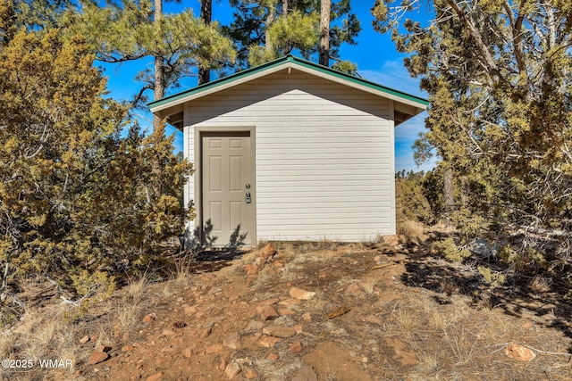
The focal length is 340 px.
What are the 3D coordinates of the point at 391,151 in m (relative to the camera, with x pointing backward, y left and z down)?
(-6.77, -2.09, -0.78)

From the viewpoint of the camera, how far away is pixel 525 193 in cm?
331

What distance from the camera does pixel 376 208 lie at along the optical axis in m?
6.76

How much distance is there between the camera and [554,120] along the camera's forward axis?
2303 mm

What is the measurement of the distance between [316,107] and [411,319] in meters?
4.70

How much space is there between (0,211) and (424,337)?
4.16 metres

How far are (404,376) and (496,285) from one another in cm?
144

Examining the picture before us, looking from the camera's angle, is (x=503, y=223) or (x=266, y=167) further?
(x=266, y=167)

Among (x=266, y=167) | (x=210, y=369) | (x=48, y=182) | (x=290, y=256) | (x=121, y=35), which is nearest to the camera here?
(x=210, y=369)

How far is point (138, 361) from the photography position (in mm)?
2703

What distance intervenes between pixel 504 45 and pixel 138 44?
788 cm

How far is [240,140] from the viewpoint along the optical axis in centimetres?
684

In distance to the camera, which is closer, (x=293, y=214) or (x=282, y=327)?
(x=282, y=327)

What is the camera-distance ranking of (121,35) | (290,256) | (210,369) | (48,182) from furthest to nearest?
1. (121,35)
2. (290,256)
3. (48,182)
4. (210,369)

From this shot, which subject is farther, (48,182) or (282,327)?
(48,182)

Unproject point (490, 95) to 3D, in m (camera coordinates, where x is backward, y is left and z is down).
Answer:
(-3.36, -2.01, -0.93)

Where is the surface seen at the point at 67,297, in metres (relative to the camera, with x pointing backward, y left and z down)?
(-3.85, 2.47, 1.21)

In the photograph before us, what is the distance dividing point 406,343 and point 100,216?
136 inches

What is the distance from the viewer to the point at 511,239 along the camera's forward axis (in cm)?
338

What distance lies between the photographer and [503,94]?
266 cm

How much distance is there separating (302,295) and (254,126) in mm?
3966

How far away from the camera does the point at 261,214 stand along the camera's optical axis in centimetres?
672

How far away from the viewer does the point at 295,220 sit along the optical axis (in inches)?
266
